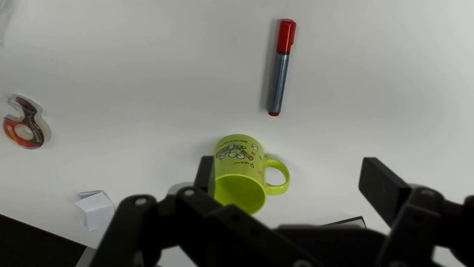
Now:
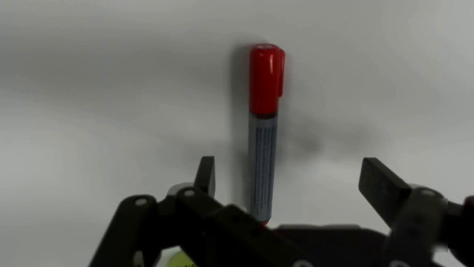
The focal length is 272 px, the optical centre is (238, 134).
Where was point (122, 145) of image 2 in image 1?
[207, 68]
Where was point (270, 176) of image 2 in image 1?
[282, 87]
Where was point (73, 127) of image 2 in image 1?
[184, 56]
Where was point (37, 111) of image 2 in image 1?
[167, 46]
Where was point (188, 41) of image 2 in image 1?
[251, 15]
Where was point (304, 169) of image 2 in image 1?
[299, 87]
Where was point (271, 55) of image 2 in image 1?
[290, 24]
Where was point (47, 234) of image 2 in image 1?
[150, 122]
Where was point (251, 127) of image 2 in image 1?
[276, 59]
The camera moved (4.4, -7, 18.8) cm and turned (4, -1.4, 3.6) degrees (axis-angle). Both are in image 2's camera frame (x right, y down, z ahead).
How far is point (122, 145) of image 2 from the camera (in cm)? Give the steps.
In image 1: (207, 68)
Lens distortion: small
Without the rotation = (207, 68) rotated by (-4, 1.4, -3.6) degrees = (211, 90)
Shift in x = 211 − 122 = 89 px
Pixels from centre = 211 − 238 = -27 px
Depth = (focal length × move right − pixels from centre × move ahead) / shift = (272 × 4.4 − (-27) × 18.8) / 89 = (1196.8 − (-507.6)) / 89 = 1704.4 / 89 = 19.2 cm
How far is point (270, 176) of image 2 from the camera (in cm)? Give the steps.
In image 1: (282, 87)
Lens distortion: small
Without the rotation = (282, 87) rotated by (-4, 1.4, -3.6) degrees = (286, 103)
Shift in y = 103 − 176 = -73 px
Pixels from centre = 103 − 134 = -31 px
Depth = (focal length × move down − pixels from centre × move ahead) / shift = (272 × (-7) − (-31) × 18.8) / (-73) = (-1904 − (-582.8)) / (-73) = -1321.2 / (-73) = 18.1 cm
